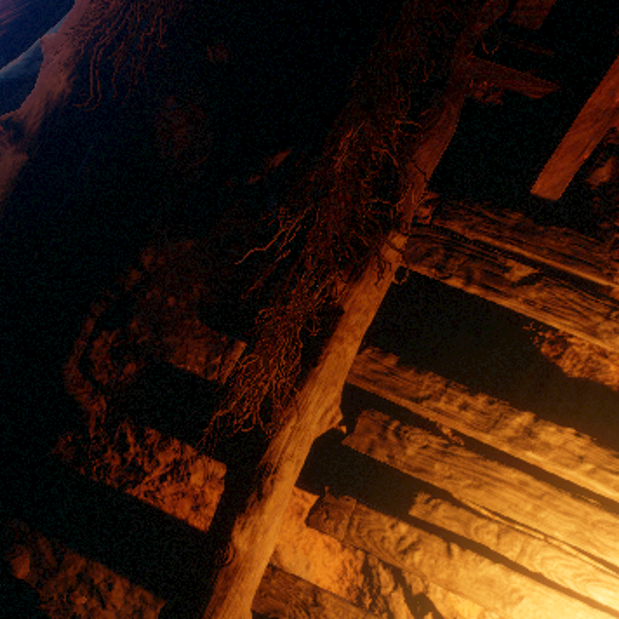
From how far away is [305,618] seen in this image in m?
2.94

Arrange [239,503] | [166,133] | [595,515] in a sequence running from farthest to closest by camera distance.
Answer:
[166,133]
[595,515]
[239,503]

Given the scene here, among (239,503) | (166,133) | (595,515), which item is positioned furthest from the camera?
(166,133)

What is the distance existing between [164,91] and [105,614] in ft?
10.9

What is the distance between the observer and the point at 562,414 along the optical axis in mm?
3140

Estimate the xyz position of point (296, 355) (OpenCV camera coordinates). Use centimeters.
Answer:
(-7, 21, 250)

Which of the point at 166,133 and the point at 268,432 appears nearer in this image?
the point at 268,432

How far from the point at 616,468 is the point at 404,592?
1442 mm

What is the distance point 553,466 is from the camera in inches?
117

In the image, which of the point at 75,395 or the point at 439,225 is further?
the point at 75,395

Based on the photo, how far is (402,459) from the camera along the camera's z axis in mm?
3012

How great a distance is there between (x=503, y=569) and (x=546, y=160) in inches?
83.8

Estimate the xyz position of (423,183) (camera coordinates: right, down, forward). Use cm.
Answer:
(57, -64, 293)

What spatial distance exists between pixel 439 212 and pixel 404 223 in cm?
42

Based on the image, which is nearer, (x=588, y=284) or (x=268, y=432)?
(x=268, y=432)

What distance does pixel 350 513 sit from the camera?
3.00m

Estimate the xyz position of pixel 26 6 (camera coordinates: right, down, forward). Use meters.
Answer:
(-1.74, -1.85, 3.34)

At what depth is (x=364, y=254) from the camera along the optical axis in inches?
108

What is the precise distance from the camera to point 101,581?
134 inches

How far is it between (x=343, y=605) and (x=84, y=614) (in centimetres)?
170

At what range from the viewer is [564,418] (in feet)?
10.3

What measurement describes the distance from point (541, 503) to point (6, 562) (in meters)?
3.18

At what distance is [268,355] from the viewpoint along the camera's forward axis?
2.48 meters
